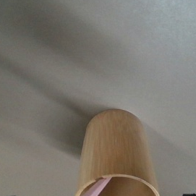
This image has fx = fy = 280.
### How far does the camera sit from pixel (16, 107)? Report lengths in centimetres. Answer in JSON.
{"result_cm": 36.0}

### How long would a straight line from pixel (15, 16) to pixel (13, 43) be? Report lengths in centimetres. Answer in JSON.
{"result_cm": 3.0}

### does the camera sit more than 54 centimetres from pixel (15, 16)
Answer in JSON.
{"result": false}

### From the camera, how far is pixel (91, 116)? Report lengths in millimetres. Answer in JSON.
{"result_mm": 361}

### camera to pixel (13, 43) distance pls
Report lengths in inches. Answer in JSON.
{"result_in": 12.8}

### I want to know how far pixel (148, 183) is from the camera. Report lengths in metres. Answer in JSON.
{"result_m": 0.247}

